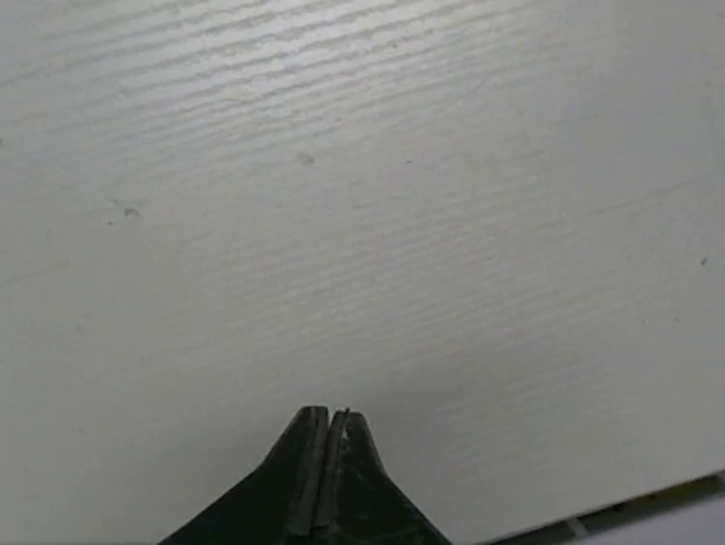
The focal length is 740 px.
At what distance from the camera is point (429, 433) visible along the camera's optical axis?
22.7 cm

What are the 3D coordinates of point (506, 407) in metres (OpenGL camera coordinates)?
(0.045, -0.042, -0.228)

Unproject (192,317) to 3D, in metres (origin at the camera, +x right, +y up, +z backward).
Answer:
(-0.051, -0.014, -0.221)

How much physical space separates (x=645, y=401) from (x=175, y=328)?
0.486 ft

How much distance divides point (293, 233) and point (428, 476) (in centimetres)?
8.7

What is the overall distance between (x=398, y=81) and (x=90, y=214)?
0.098 meters

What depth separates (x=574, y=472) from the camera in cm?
23.0

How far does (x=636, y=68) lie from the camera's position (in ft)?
0.725

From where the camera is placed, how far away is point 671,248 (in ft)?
0.740

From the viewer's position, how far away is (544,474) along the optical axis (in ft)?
0.754

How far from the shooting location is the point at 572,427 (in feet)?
0.751

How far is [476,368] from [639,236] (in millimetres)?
63

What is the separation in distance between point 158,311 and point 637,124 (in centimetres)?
15.3

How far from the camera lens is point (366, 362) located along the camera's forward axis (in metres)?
0.225

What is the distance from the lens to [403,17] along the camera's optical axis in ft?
0.712

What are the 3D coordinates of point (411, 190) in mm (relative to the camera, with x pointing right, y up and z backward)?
(14, 24, -221)

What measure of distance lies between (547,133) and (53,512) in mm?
191

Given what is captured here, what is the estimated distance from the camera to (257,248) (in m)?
0.221
